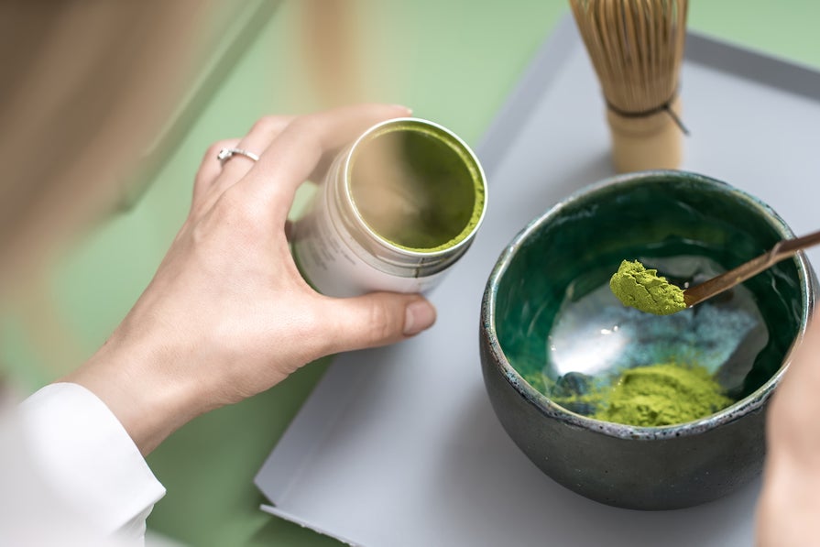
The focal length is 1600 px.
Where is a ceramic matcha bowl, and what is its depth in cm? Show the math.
Location: (608, 337)
Opposite edges: (564, 485), (717, 180)
Size in the image = sqrt((717 - 564)^2 + (485 - 180)^2) = 341 px
Actual size ≈ 12.7 cm
Depth = focal length * actual size / size in the image = 1600 * 12.7 / 341 = 59.6 cm
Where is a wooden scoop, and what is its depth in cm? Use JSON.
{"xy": [792, 249], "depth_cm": 50.1}
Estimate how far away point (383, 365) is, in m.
0.647
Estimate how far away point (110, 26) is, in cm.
34.2
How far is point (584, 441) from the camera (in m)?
0.531
